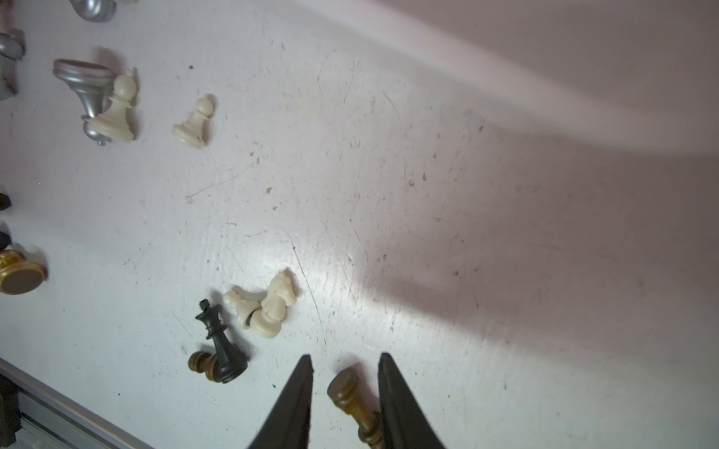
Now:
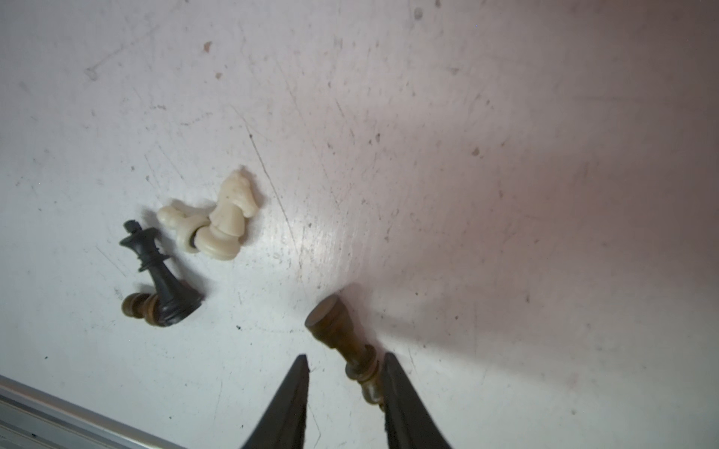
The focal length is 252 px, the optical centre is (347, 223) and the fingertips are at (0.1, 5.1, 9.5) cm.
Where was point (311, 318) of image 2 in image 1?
[332, 387]
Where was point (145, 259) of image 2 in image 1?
[211, 330]
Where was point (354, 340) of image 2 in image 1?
[365, 408]
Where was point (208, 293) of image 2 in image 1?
[253, 356]
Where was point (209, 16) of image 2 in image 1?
[271, 172]
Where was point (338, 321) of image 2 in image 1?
[353, 391]
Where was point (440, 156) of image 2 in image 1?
[430, 274]
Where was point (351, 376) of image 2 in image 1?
[362, 439]
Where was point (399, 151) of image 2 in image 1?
[400, 268]
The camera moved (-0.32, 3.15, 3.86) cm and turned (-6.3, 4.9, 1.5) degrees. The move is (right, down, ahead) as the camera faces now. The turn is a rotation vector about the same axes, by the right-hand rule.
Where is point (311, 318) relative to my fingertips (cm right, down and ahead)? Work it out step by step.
Match in image 1: (332, 387)
Lens distortion: small, but non-square pixels can throw off triangulation
Estimated depth ≈ 11.0 cm
Right of the camera ≈ -1.6 cm
Down from the camera ≈ 3.9 cm
From the fingertips = (right, down, depth) − fingertips = (-1.6, 3.9, 11.0) − (0.1, 5.1, 9.5) = (-1.7, -1.2, 1.5) cm
Would the fingertips close on that exact spot? no
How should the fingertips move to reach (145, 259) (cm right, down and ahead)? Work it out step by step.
Match in image 1: (211, 330)
Lens distortion: small, but non-square pixels can throw off triangulation
Estimated depth ≈ 11.5 cm
Right of the camera = (x − centre x) × depth / focal length = (145 − 347) × 11.5 / 252 = -9.2 cm
Down from the camera = (y − centre y) × depth / focal length = (259 − 223) × 11.5 / 252 = 1.6 cm
From the fingertips = (right, down, depth) − fingertips = (-9.2, 1.6, 11.5) − (0.1, 5.1, 9.5) = (-9.3, -3.5, 2.0) cm
Would the fingertips close on that exact spot? no
